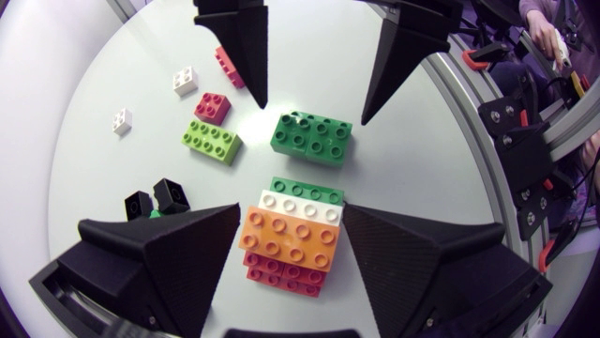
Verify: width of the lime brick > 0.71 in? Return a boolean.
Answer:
True
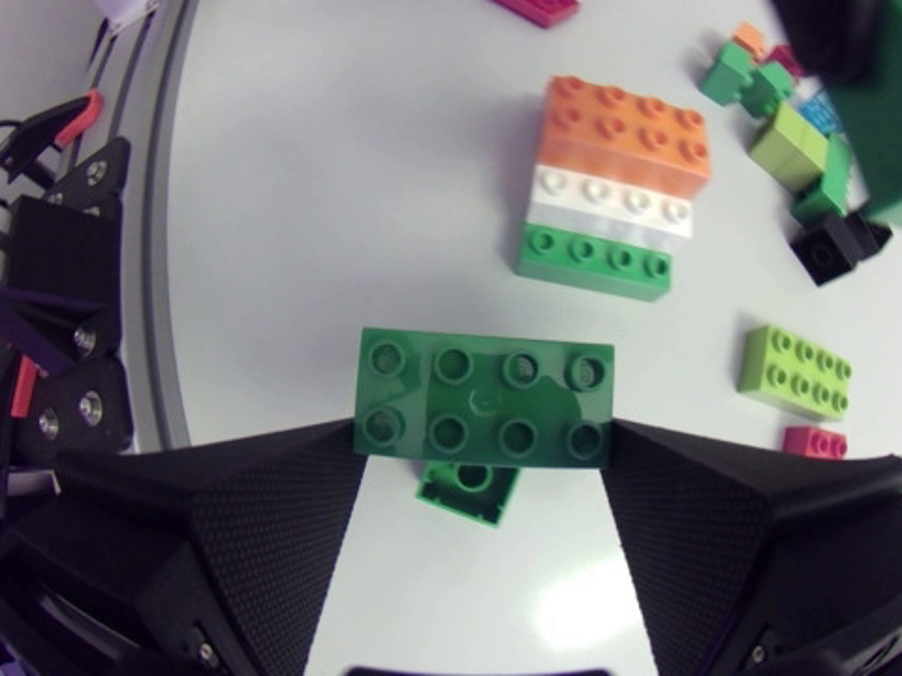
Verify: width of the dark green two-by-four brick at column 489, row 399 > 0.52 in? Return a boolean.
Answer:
True
